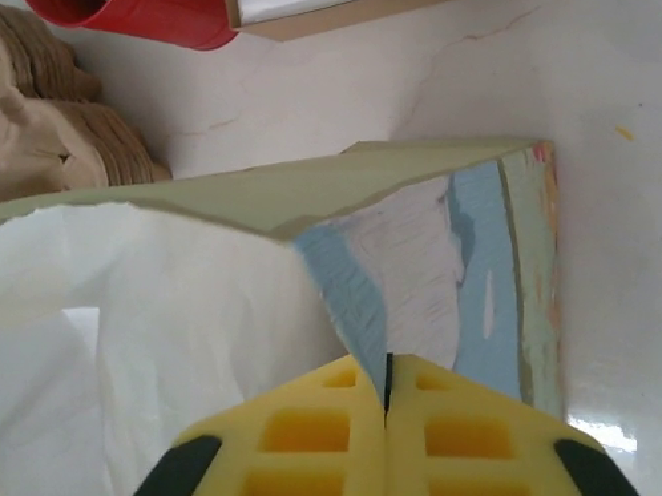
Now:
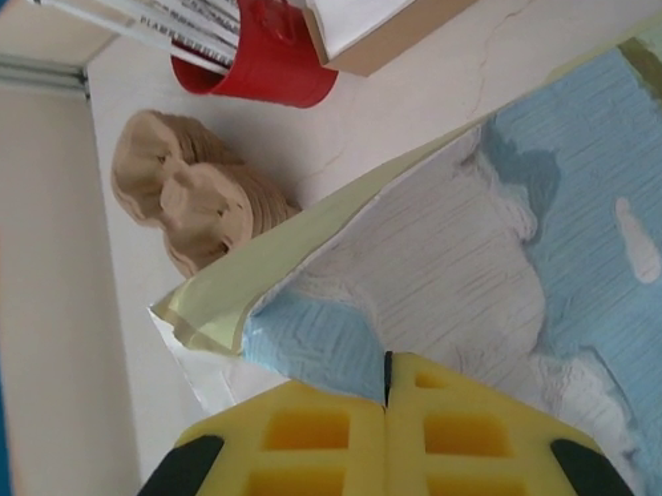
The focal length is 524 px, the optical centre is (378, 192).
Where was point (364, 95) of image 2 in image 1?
[274, 62]
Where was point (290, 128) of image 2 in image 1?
[170, 68]
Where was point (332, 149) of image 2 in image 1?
[221, 112]
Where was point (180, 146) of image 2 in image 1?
[12, 66]
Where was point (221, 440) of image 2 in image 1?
on the gripper
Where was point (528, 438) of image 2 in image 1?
on the gripper
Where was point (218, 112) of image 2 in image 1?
hidden
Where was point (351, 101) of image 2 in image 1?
[256, 63]
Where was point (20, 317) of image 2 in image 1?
out of view
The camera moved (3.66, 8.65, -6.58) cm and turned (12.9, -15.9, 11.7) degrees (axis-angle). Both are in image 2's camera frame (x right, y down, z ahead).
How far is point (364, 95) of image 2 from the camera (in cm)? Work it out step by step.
Same point in image 1: (274, 62)
Lens distortion: small
Corrected for the turn = (274, 62) rotated by (-12.9, 15.9, -11.7) degrees = (410, 192)
Shift in y = 192 - 95 = 97 px
Pixels from centre = 192 - 192 = 0 px
Depth = (focal length * move down - pixels from centre * move ahead) / shift = (524 * 8.65 - 0 * (-6.58)) / 97 = (4532.6 - 0) / 97 = 4532.6 / 97 = 46.7 cm
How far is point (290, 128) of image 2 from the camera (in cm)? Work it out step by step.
Same point in image 1: (170, 68)
Lens distortion: small
Corrected for the turn = (170, 68) rotated by (-12.9, 15.9, -11.7) degrees = (320, 219)
Shift in y = 219 - 128 = 91 px
Pixels from centre = 219 - 192 = 27 px
Depth = (focal length * move down - pixels from centre * move ahead) / shift = (524 * 8.65 - 27 * (-6.58)) / 91 = (4532.6 - (-177.66)) / 91 = 4710.26 / 91 = 51.8 cm
